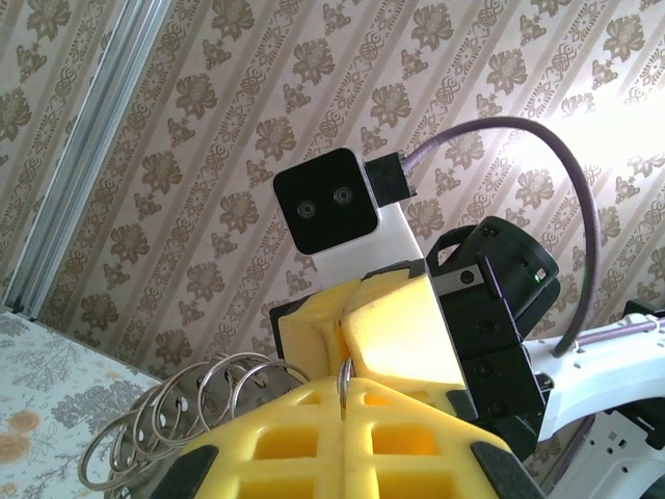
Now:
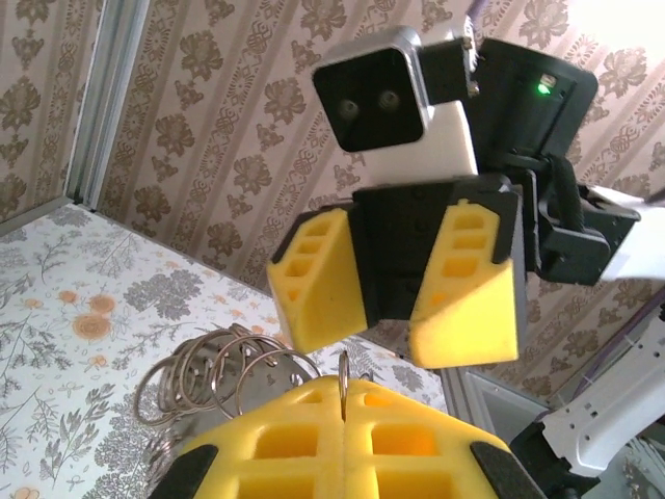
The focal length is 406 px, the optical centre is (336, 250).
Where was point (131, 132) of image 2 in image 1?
[85, 240]
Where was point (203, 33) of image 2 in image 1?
[164, 153]
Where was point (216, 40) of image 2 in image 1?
[177, 159]
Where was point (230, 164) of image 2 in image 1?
[183, 271]
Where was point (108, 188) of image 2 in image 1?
[53, 296]
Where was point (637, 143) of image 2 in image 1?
[558, 247]
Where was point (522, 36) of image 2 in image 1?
[447, 159]
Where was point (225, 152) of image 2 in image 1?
[179, 259]
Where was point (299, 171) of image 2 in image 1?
[252, 277]
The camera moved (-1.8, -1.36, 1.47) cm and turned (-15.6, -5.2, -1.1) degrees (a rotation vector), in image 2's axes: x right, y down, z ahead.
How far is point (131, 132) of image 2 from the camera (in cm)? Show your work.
In image 1: (85, 240)
Lens distortion: small
Without the rotation = (85, 240) rotated by (15.6, 5.2, 1.1) degrees = (125, 125)
Disparity in y = 125 - 132 = -7 px, too small to triangulate
Estimated depth ≈ 67.1 cm
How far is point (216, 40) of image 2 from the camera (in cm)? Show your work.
In image 1: (177, 159)
Lens distortion: small
Without the rotation = (177, 159) rotated by (15.6, 5.2, 1.1) degrees = (207, 34)
Disparity in x = 207 - 216 = -9 px, too small to triangulate
Estimated depth ≈ 60.1 cm
